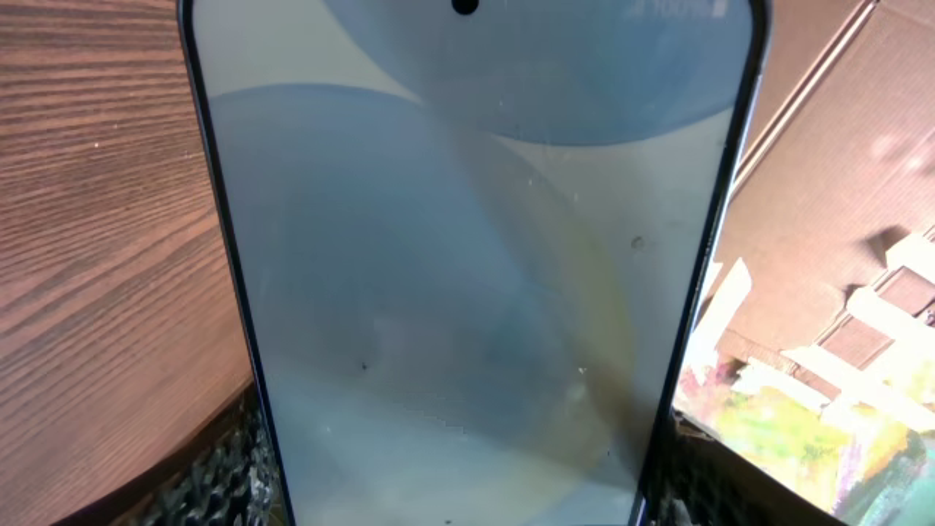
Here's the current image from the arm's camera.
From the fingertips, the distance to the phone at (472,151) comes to 0.058 m.
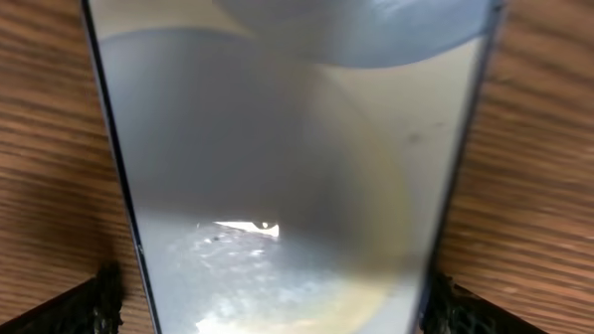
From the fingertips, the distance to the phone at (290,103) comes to 0.056 m.
